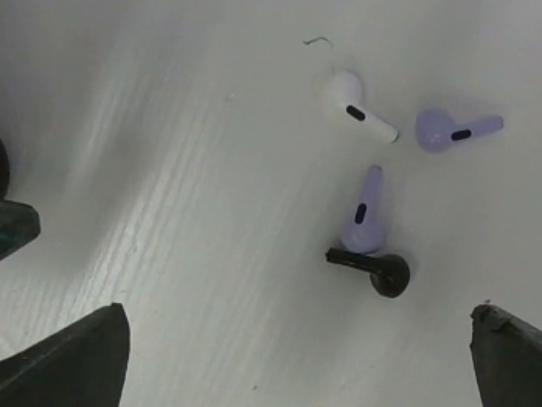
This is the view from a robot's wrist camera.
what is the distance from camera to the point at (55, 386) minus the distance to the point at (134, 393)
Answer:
-0.138 m
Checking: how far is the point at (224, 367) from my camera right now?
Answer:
0.240 m
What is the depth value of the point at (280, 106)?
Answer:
0.233 m
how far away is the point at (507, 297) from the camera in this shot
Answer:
0.230 m
